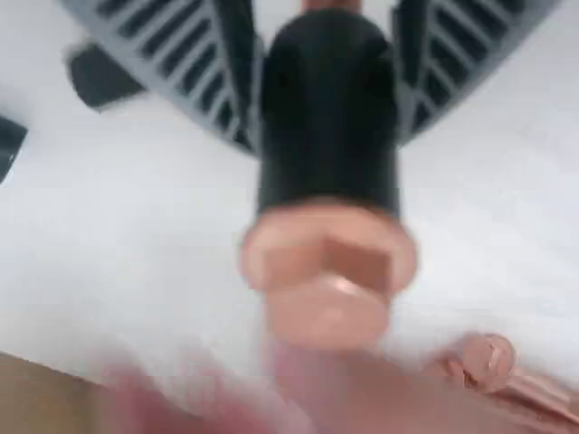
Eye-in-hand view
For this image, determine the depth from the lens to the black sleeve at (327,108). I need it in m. 0.107 meters
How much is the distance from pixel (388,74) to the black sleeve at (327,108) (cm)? 2.6 centimeters
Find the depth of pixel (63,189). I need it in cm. 35.5 centimeters
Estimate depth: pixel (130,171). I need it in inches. 13.5 inches
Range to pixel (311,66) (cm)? 11.4 centimeters
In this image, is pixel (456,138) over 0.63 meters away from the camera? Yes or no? no
